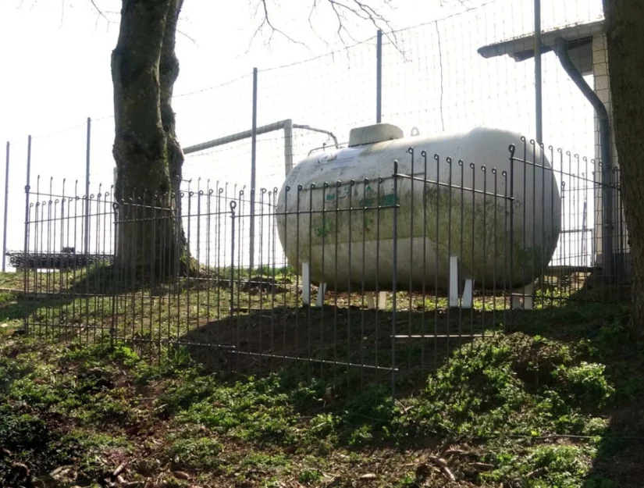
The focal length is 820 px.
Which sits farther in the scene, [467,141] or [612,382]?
[467,141]

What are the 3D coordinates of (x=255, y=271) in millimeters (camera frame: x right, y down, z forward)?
(-1070, 440, 13188)

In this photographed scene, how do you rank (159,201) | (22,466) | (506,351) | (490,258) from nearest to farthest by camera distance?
(22,466) → (506,351) → (490,258) → (159,201)

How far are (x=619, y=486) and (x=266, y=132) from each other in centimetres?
875

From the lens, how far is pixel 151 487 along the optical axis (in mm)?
5207

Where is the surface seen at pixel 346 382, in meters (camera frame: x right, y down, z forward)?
(0.19, 1.11, 6.51)

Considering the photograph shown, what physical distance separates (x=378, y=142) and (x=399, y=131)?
0.94 feet

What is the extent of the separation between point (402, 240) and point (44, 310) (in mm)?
5042

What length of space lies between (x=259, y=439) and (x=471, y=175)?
3.50 m

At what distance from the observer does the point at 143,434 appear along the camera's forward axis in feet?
20.4

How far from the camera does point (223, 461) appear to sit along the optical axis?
542 centimetres

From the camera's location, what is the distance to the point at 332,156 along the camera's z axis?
934 centimetres

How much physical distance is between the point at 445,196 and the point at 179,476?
12.7ft

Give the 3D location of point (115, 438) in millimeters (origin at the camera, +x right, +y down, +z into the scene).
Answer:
(-1530, 1443, 6074)

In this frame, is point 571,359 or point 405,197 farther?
point 405,197

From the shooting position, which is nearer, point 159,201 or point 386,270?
point 386,270

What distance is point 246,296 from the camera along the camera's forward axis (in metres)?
10.6

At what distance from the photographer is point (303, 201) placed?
9.34 metres

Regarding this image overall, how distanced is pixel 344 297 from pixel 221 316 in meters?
2.01

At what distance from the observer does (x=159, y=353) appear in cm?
776

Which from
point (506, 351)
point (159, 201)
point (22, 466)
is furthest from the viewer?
point (159, 201)

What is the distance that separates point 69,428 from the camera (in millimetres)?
6348

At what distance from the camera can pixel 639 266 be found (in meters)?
6.57
